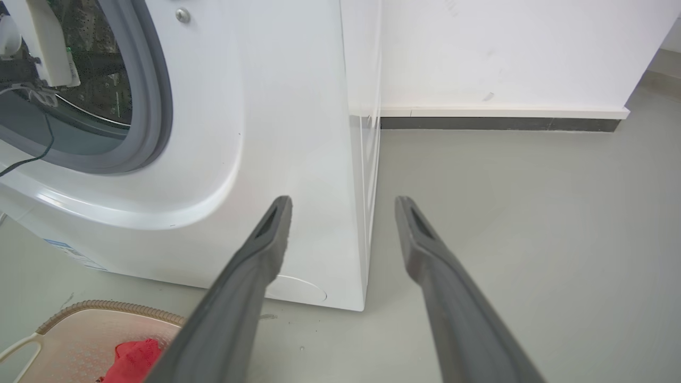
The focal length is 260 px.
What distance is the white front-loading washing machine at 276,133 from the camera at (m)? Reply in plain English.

Its depth is about 0.192 metres.

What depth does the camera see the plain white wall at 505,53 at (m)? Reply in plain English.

Estimated at 0.639 metres.

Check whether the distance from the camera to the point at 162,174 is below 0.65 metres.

yes

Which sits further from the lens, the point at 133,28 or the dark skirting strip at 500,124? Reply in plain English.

the dark skirting strip at 500,124

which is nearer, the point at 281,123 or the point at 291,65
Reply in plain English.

The point at 291,65 is closer.

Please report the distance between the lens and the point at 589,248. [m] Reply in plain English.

Depth: 0.497 metres.

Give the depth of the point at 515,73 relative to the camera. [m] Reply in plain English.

I'd estimate 0.666 metres.

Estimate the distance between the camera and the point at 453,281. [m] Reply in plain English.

Roughly 0.072 metres from the viewpoint.

